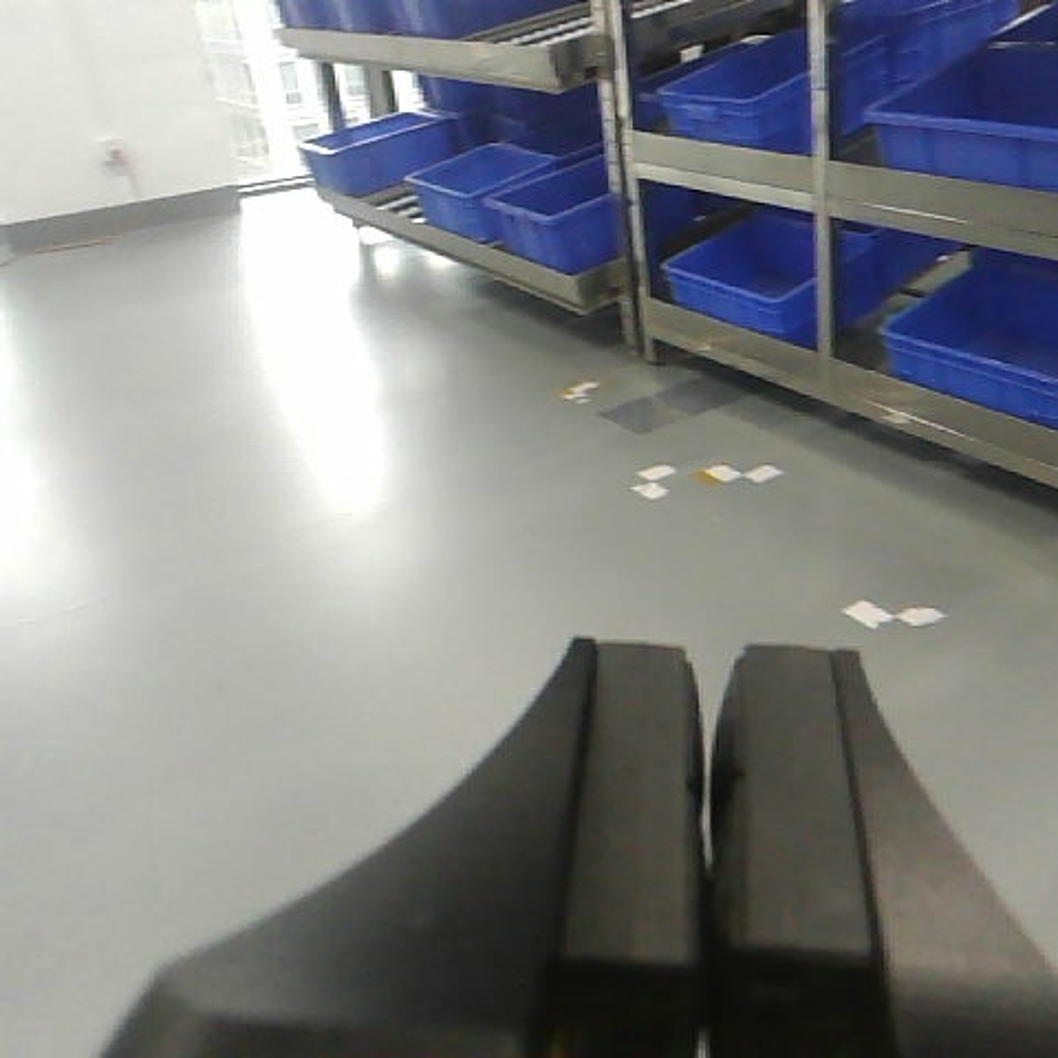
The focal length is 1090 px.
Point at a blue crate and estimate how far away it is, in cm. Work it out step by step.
Pixel: (360, 159)
Edges: (314, 174), (458, 131)
Size in the image = √((458 − 314)² + (174 − 131)²) = 150 px
Physical size ≈ 50.9 cm
Distance from the camera = focal length × physical size / size in the image = 1090 × 50.9 / 150 = 369.9 cm
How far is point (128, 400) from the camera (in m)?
2.667
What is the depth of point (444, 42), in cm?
292.2
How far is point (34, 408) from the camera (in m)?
2.642
